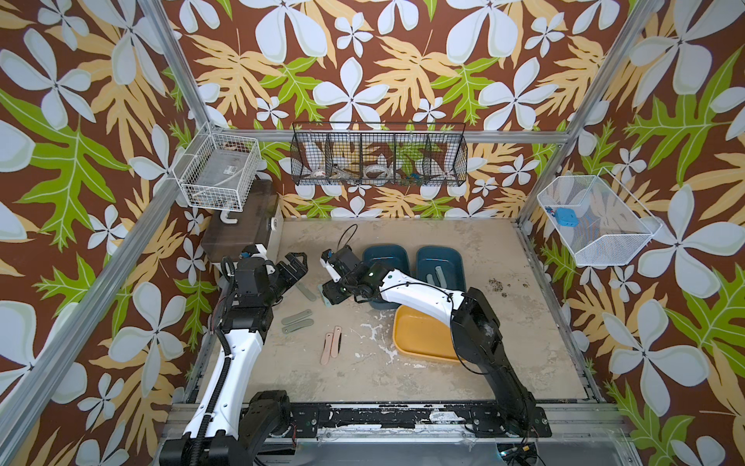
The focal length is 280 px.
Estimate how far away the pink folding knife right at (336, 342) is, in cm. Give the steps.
Edges: (334, 358), (339, 325)
Physical size ≈ 10.0 cm
Size in the image = √((339 - 334)² + (358 - 325)²) = 33 px
Distance from the camera = focal length · physical size / size in the image = 280 · 10.0 / 33 = 84.8 cm
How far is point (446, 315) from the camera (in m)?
0.541
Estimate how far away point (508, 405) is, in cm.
63.2
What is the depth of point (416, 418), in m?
0.766
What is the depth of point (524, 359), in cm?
86.5
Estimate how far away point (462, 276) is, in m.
0.975
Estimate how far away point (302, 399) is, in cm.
79.5
